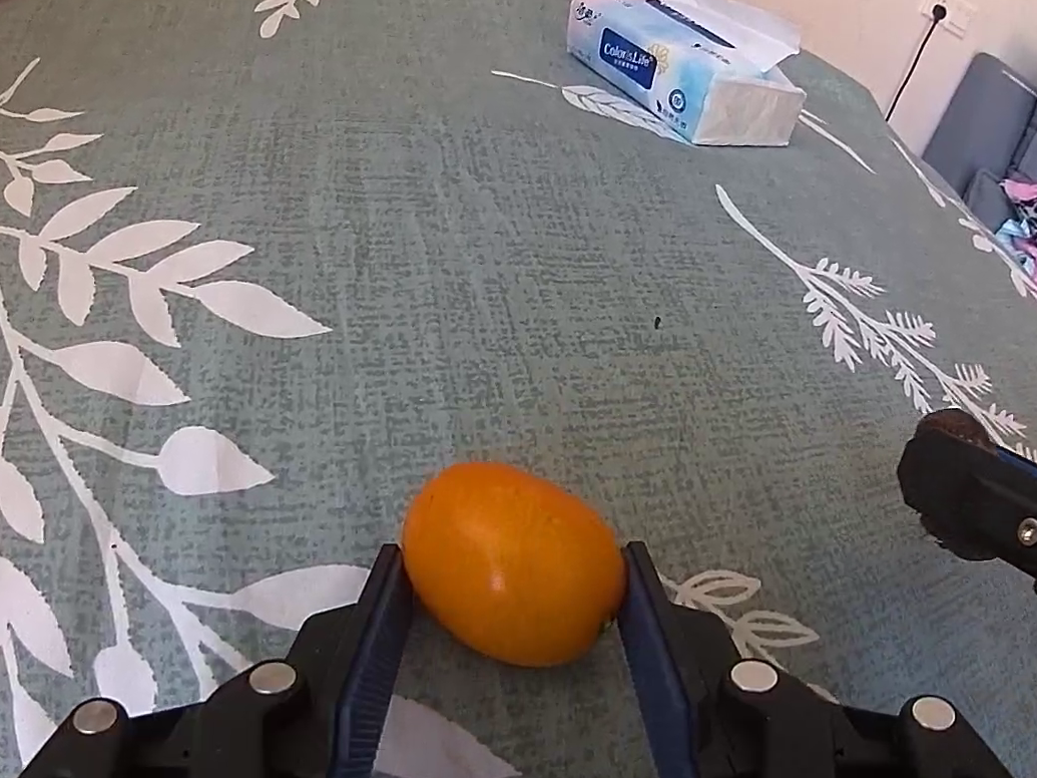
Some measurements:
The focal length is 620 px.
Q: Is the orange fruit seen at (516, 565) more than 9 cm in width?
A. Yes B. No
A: B
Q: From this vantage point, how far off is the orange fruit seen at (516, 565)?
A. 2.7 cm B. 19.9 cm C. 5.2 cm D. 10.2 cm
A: D
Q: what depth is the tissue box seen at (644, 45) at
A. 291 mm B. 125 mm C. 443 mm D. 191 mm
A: A
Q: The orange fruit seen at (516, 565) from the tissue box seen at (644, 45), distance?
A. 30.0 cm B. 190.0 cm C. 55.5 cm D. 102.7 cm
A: A
